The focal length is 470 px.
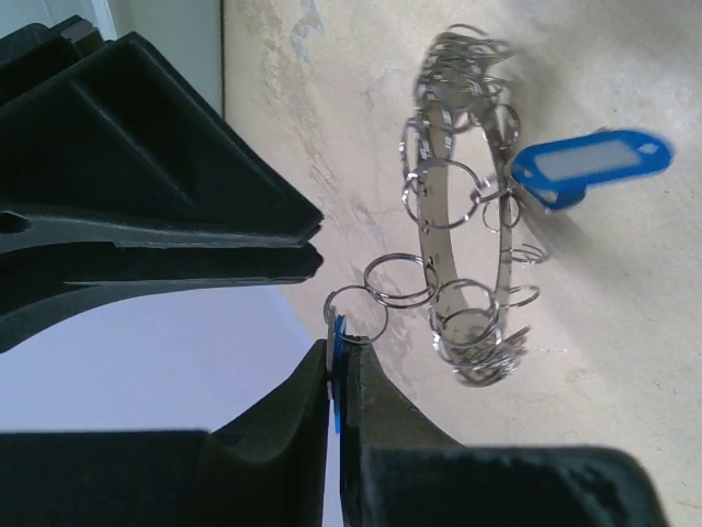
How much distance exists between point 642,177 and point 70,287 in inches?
8.92

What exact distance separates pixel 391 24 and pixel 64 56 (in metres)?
0.189

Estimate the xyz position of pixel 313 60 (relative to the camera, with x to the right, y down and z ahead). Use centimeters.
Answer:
(-2.9, -15.5, 36.3)

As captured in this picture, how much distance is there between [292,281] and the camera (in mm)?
167

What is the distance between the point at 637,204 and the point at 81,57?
21.9cm

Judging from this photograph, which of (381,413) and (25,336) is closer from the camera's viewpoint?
(381,413)

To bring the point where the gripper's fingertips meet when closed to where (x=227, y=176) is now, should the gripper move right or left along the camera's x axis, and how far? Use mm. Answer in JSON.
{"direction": "left", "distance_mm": 35}

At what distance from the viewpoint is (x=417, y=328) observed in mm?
420

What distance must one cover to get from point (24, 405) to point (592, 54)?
72.7 cm

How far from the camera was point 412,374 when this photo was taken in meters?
0.472

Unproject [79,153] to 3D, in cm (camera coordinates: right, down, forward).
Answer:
(-7.9, -3.2, 14.1)

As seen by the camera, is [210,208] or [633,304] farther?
[633,304]

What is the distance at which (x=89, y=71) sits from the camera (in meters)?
0.139

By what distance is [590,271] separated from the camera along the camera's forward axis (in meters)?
0.240

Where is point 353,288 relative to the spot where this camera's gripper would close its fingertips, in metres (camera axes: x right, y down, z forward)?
(0.005, 0.000, 0.345)

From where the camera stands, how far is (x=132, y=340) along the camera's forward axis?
684 millimetres

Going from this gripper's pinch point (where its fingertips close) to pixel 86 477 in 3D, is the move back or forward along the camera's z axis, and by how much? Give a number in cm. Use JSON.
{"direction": "back", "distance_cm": 11.6}

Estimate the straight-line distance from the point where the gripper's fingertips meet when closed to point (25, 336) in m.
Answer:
0.118

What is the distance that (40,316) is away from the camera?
16.7 centimetres

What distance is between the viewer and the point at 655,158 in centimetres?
18.8

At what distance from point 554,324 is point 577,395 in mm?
52

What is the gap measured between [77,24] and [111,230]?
0.068 meters

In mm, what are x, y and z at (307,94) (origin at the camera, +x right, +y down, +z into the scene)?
(-36, -140, 394)

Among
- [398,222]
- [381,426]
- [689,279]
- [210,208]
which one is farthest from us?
[398,222]

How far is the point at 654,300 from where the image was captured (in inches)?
8.55

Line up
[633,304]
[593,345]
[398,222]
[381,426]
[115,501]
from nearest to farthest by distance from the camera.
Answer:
[115,501], [381,426], [633,304], [593,345], [398,222]

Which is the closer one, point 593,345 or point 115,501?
point 115,501
